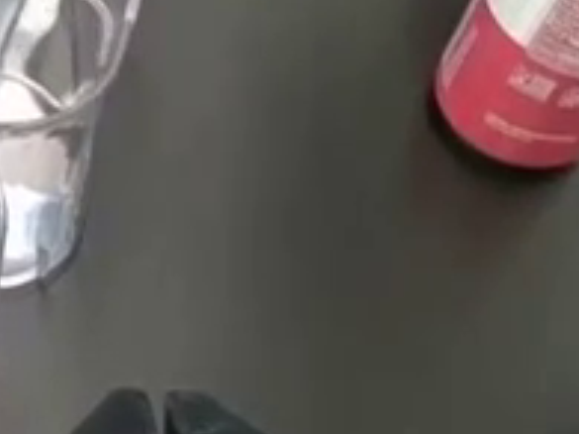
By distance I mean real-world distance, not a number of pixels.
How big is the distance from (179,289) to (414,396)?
8.4 centimetres

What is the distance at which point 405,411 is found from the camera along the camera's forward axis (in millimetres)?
324

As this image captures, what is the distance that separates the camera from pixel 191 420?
96 mm

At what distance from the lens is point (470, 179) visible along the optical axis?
381mm

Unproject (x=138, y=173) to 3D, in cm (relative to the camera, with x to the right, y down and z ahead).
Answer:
(-5.6, -1.6, 35.1)

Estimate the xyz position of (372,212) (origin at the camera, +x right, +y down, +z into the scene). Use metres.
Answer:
(0.028, -0.001, 0.363)

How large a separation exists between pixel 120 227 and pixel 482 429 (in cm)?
13.7

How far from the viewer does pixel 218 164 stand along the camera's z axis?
361mm

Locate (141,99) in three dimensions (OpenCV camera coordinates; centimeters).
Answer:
(-5.8, -4.5, 37.0)

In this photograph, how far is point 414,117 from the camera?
392mm

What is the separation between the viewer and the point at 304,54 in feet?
1.305

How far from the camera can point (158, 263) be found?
1.092 feet

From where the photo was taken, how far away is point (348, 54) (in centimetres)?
40.2

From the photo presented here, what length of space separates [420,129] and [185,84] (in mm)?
91

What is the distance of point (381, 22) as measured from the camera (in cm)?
41.5
